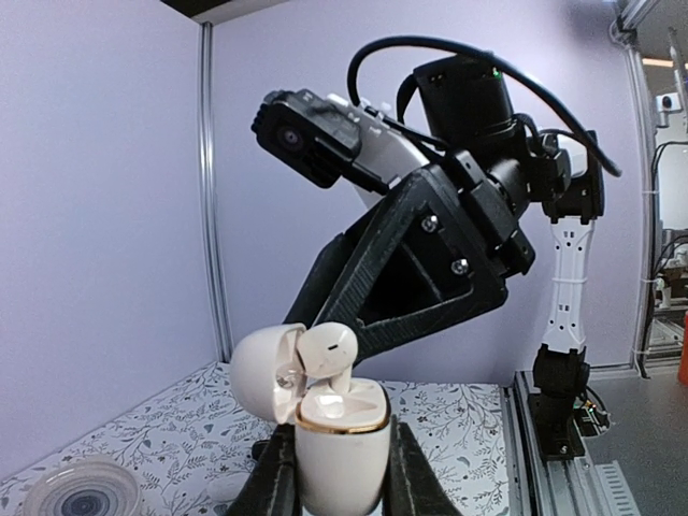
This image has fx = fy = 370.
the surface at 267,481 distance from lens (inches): 2.6
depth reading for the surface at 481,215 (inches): 5.7
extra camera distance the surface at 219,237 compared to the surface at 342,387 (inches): 32.9
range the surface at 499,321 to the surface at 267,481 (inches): 29.1
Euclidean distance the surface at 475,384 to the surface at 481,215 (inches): 25.9
